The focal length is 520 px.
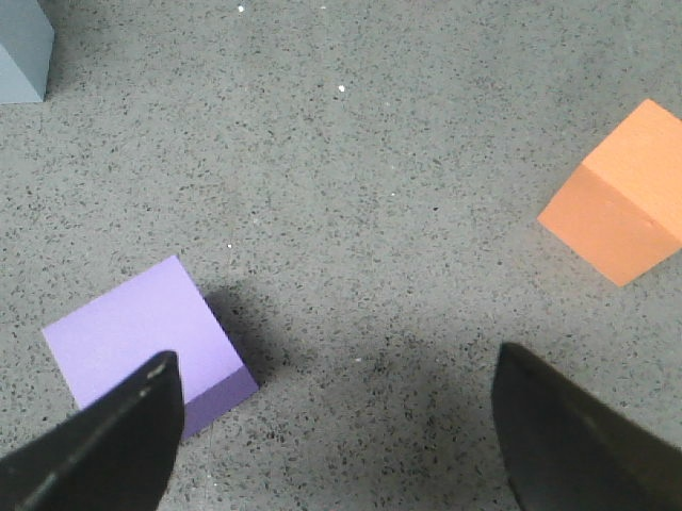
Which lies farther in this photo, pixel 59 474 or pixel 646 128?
pixel 646 128

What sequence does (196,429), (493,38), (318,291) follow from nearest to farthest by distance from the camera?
(196,429), (318,291), (493,38)

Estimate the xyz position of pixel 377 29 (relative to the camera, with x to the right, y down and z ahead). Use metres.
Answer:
(0.028, -0.150, 0.370)

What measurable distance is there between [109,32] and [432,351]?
0.980 ft

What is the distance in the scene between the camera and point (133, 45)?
1.169 ft

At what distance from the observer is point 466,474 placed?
0.841 feet

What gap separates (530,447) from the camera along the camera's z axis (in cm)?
9.8

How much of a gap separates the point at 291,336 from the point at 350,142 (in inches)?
5.09

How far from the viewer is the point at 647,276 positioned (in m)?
0.302

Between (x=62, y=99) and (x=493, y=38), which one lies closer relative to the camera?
(x=62, y=99)

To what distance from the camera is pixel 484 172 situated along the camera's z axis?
0.326m

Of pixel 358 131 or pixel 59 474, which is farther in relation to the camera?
pixel 358 131

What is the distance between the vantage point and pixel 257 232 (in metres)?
0.304

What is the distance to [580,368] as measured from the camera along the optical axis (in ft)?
0.916

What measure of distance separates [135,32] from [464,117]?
22.9cm

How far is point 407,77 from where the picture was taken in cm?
35.4

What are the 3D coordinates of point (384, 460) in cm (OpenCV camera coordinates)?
(2.3, 10.6, 25.8)

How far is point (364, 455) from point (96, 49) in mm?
306

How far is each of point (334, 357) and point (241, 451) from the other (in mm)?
64

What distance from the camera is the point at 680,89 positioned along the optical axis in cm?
35.8

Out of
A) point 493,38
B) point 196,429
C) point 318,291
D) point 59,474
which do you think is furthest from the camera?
point 493,38

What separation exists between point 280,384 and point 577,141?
9.39 inches

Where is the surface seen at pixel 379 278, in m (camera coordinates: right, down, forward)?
(0.024, 0.020, 0.295)
